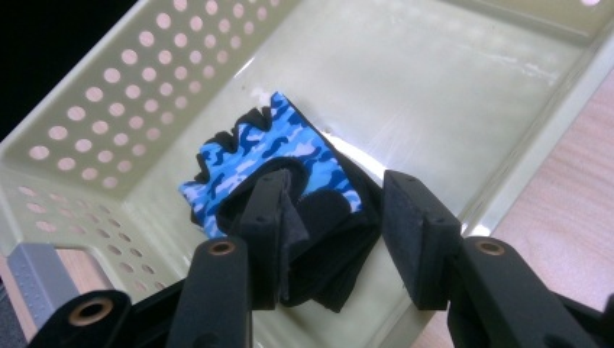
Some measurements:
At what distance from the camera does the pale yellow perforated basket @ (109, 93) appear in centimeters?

18.9 centimetres

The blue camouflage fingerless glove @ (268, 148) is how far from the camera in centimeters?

19.0 centimetres

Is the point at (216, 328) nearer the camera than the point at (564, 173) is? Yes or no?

Yes

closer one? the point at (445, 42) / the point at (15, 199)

The point at (15, 199)

